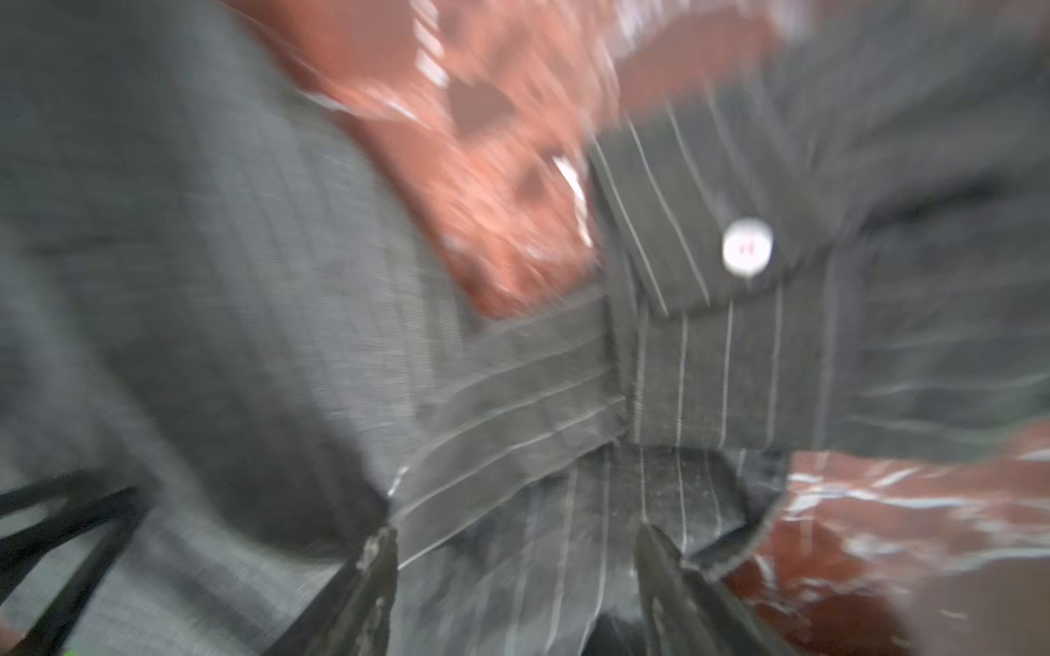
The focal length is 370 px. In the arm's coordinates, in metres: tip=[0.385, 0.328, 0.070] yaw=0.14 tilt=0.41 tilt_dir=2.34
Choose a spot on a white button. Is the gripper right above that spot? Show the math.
White button: pixel (747, 247)
Going straight down, the gripper lands at: (542, 444)
Offset right in the image ~ 0.064 m
Offset up in the image ~ 0.071 m
Image right, in the arm's axes = (cos(yaw), sin(yaw)) = (cos(0.14), sin(0.14)) = (0.990, 0.140)
Image up, in the arm's axes = (-sin(yaw), cos(yaw)) = (-0.140, 0.990)
Move = offset right * image right + offset up * image up = 0.064 * (0.990, 0.140) + 0.071 * (-0.140, 0.990) = (0.053, 0.079) m
Target = tip + move = (0.385, 0.328) + (0.053, 0.079) = (0.438, 0.407) m
Distance to move = sqrt(0.053**2 + 0.079**2) = 0.095 m
Lined up (within 0.02 m)? 0.095 >= 0.02, so no
